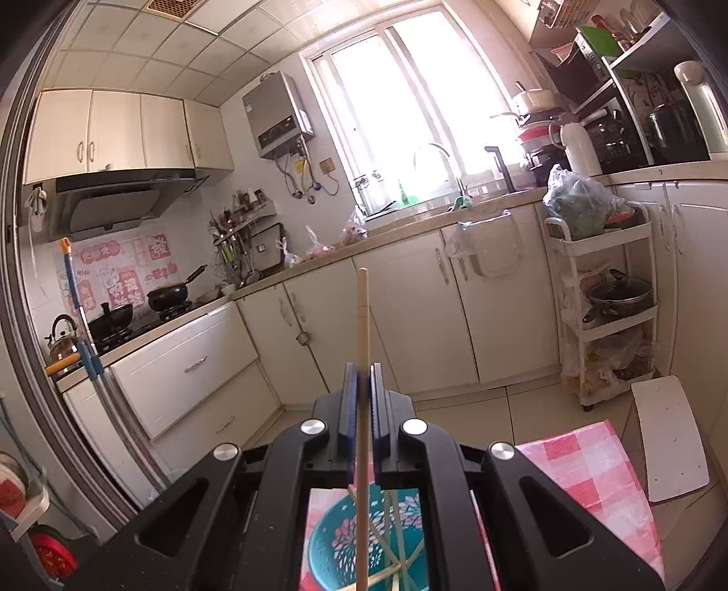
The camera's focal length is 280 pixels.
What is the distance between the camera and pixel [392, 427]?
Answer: ~8.3 cm
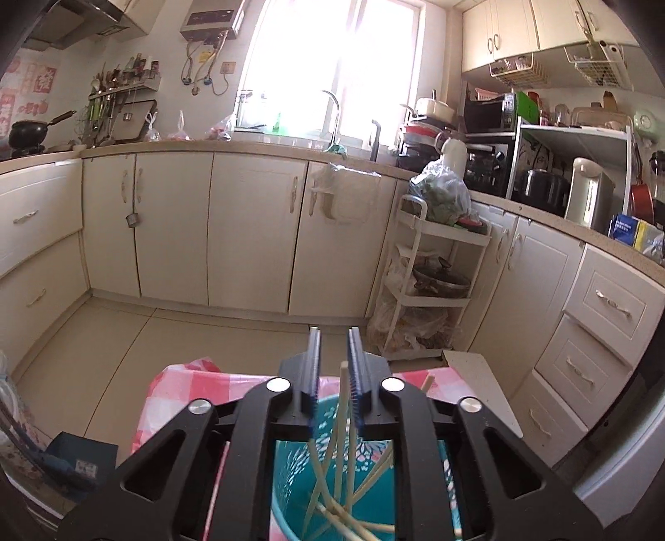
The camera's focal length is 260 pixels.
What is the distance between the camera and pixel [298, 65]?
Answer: ~120.4 cm
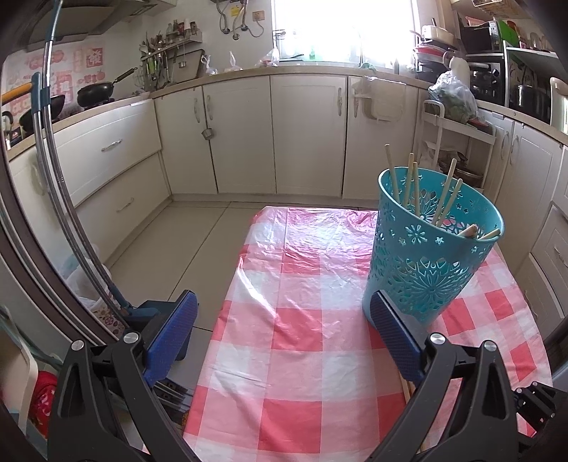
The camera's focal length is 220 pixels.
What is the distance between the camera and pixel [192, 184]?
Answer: ~129.3 cm
